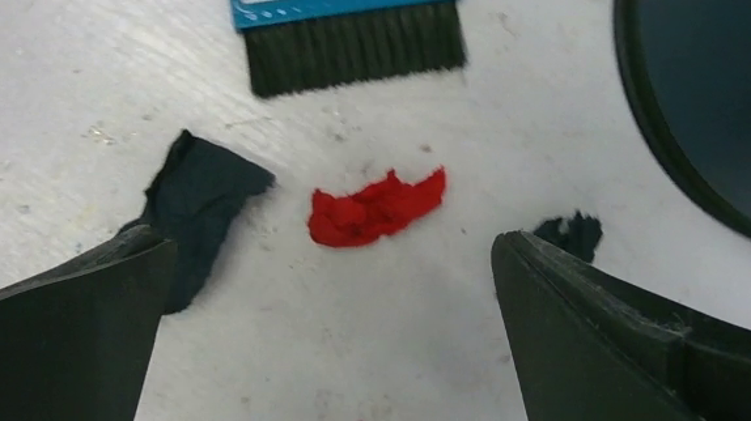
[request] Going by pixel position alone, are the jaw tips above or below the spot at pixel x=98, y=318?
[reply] above
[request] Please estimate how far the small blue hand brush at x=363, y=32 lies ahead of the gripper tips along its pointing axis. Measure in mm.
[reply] 137
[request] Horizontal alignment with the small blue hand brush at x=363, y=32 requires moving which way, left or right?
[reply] right
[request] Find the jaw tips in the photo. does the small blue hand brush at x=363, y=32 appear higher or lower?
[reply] higher
